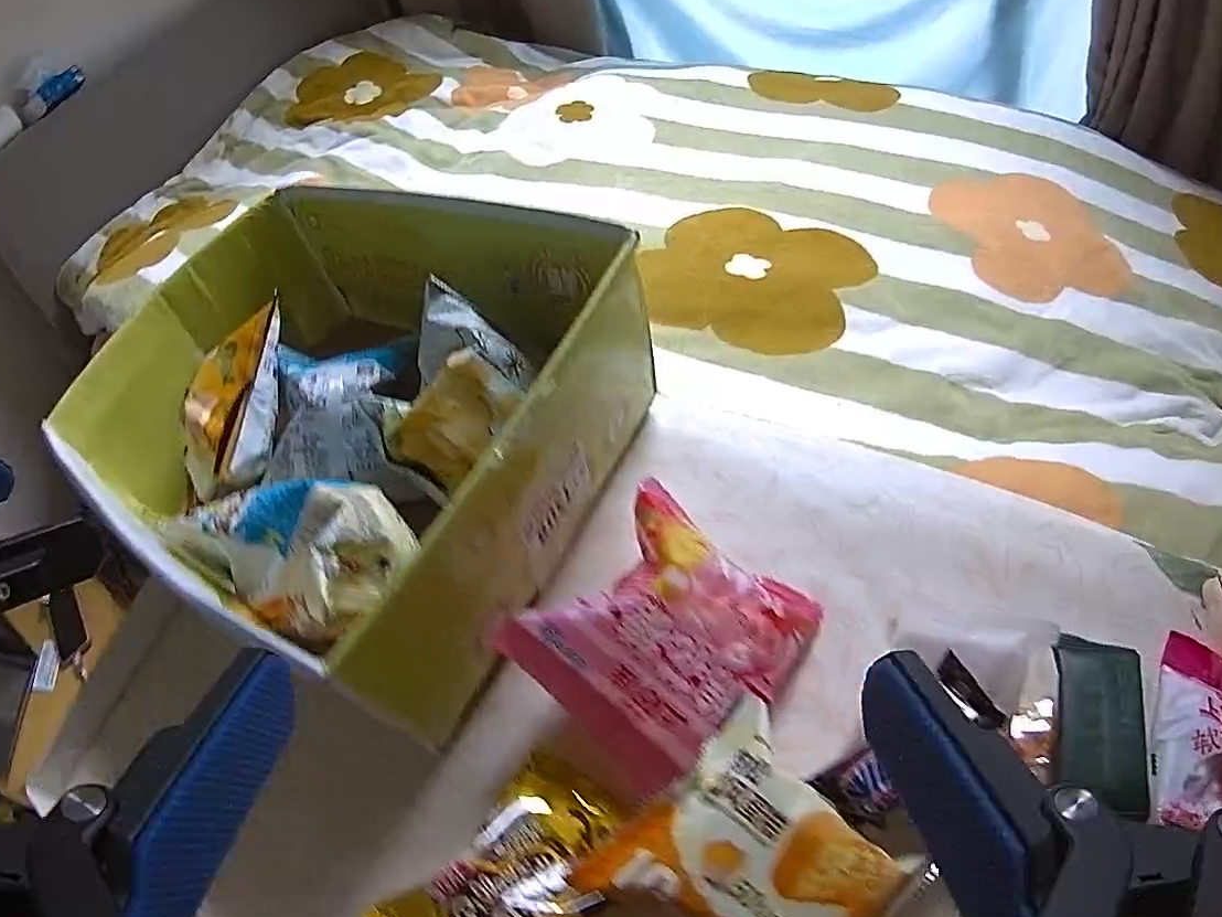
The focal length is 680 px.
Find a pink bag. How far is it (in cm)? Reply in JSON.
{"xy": [662, 651], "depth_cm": 26.5}
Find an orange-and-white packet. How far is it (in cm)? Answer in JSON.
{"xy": [772, 894], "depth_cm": 19.9}
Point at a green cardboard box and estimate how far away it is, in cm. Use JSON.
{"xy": [396, 595], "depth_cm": 22.7}
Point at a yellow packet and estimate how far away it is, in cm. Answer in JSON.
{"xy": [506, 915], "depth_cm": 22.4}
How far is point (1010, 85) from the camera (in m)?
1.019
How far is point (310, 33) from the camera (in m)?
1.231
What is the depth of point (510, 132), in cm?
105.6
